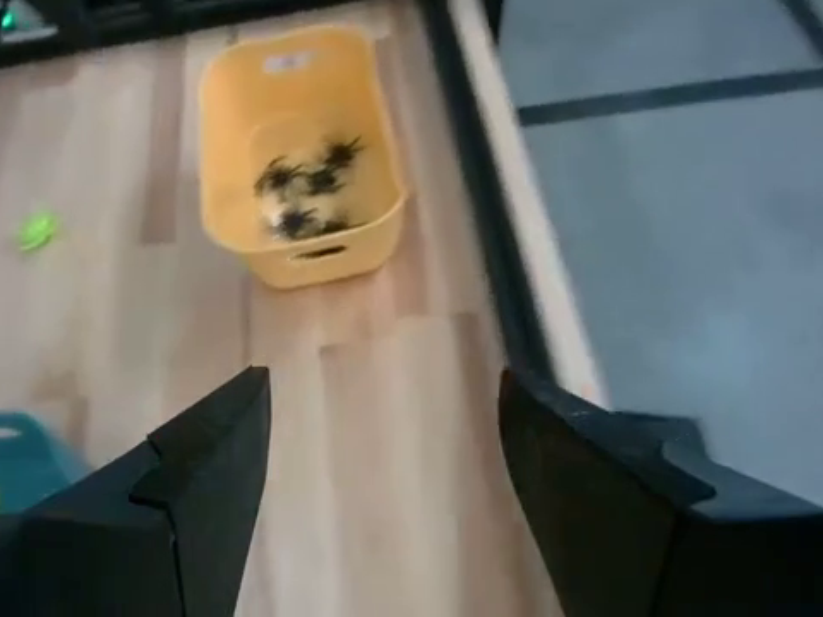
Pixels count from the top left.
Operator: To tow the black spider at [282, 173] toward the nearer side edge of the picture, do you pull it left?
A: no B: yes
Robot: B: yes
Operator: Which side should I shove the black spider from, right or left, so it slides out of the frame across the more distant side edge?
A: right B: left
Robot: B: left
Operator: Pushing the orange bin at [288, 88] from its left side in the image, would it travel toward the middle or the edge of the photo?
A: the middle B: the edge
Robot: A: the middle
